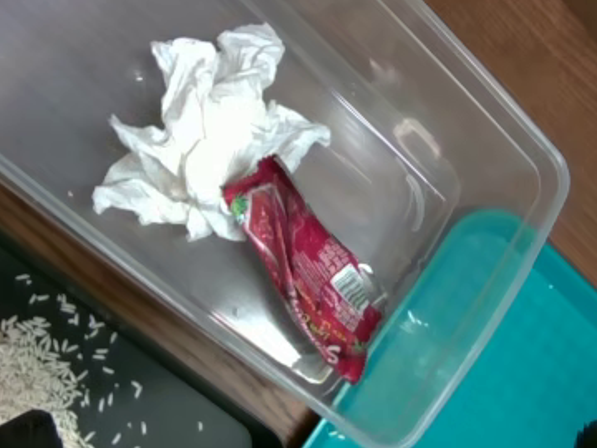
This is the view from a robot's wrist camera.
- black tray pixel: (x=169, y=432)
